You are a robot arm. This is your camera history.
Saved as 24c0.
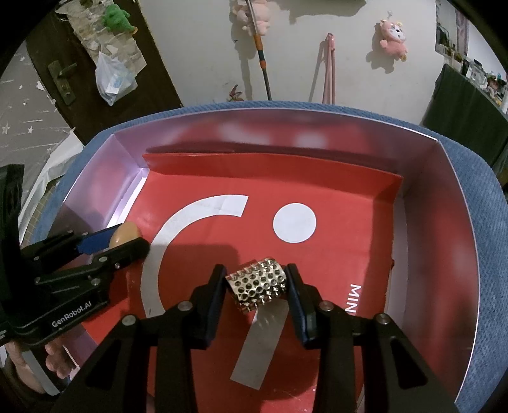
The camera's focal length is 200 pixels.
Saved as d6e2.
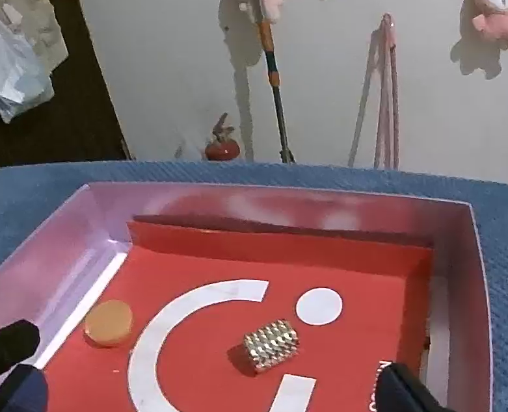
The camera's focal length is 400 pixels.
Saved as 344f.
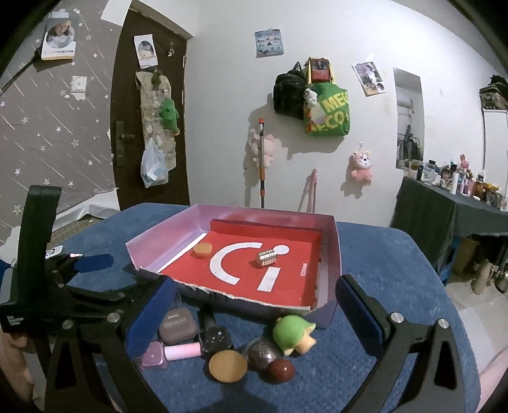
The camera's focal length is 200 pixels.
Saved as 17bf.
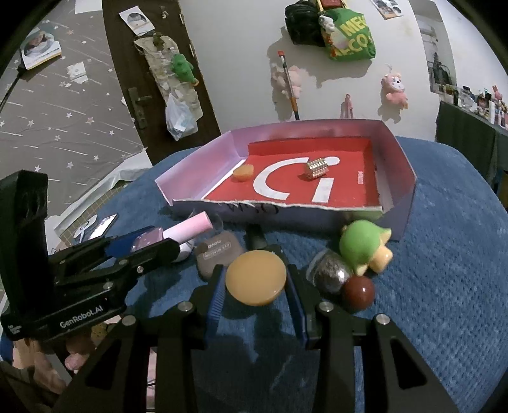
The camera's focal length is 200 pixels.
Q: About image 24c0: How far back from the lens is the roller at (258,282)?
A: 10.5 cm
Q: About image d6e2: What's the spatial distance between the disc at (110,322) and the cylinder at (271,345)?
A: 12.3 cm
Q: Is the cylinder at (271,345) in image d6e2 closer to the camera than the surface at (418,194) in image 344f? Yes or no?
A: yes
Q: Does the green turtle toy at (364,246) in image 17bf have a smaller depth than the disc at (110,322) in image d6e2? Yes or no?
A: yes
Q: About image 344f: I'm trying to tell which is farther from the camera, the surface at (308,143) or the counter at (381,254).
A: the surface at (308,143)
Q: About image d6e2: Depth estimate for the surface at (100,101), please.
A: 145.1 cm
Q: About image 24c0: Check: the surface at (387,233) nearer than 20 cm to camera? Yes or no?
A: yes
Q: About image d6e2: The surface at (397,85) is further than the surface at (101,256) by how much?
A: 90.6 cm
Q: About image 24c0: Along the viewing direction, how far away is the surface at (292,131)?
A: 12.3 cm
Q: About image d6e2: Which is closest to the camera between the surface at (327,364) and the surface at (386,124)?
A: the surface at (327,364)
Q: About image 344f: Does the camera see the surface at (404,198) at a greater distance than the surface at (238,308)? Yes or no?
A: yes
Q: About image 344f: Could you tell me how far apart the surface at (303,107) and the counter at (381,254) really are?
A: 114.1 cm
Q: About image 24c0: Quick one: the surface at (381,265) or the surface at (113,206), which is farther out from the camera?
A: the surface at (113,206)
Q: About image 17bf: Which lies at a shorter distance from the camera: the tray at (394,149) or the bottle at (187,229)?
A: the bottle
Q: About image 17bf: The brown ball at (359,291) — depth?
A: 11.3 cm
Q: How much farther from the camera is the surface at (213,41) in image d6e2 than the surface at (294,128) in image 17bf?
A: 98.4 cm
